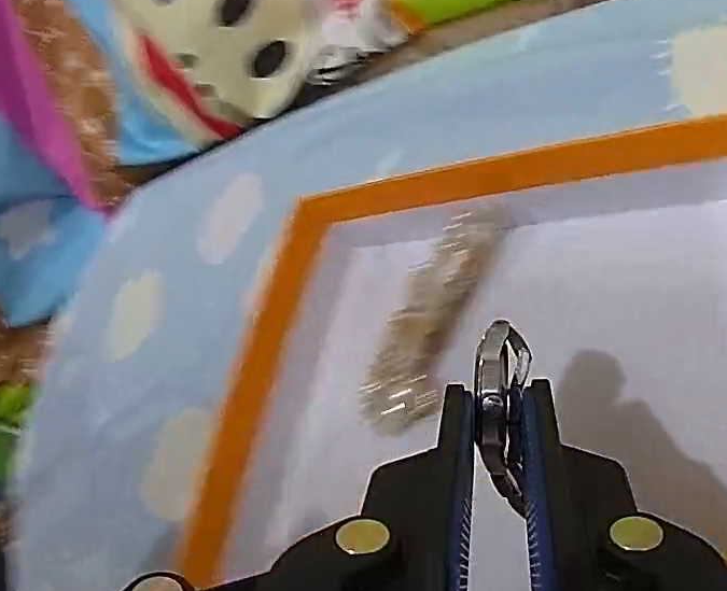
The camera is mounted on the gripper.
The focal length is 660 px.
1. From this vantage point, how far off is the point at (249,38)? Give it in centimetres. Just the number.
33.1
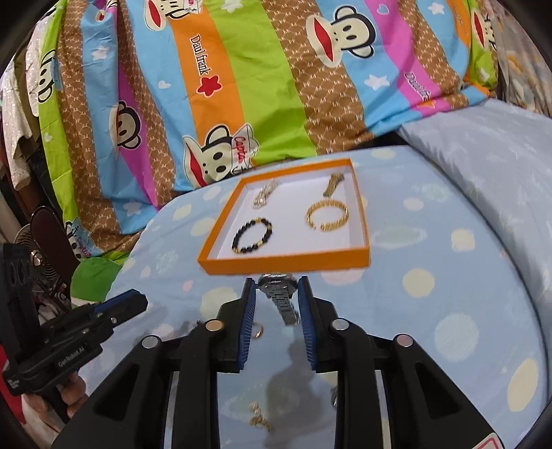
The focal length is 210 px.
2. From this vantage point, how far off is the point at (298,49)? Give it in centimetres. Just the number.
40.2
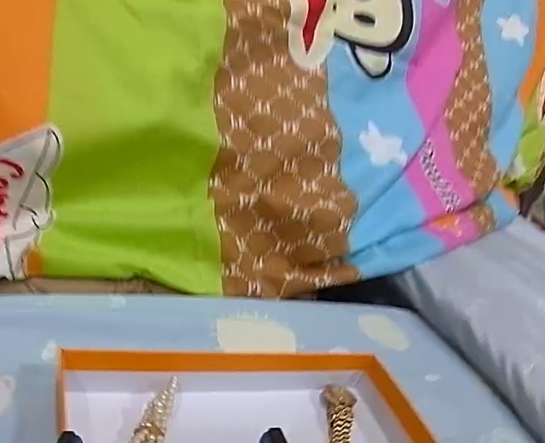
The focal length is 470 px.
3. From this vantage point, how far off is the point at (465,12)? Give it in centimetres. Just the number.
64.8
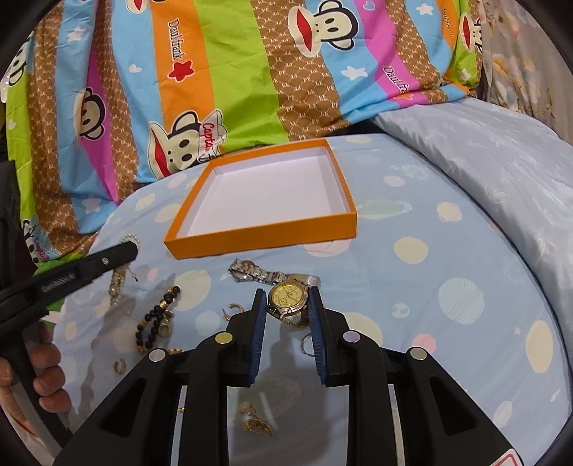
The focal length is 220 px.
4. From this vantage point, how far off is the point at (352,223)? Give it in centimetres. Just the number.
20.3
